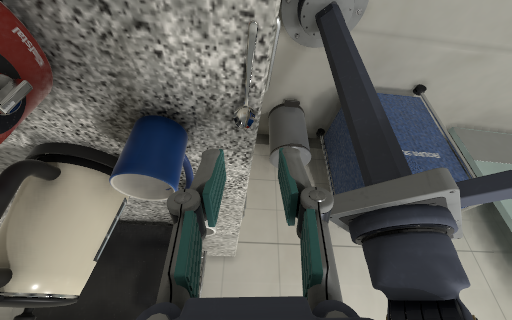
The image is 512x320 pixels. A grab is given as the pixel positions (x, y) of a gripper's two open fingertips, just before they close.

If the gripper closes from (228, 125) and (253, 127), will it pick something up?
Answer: No

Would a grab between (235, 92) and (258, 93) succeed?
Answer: Yes

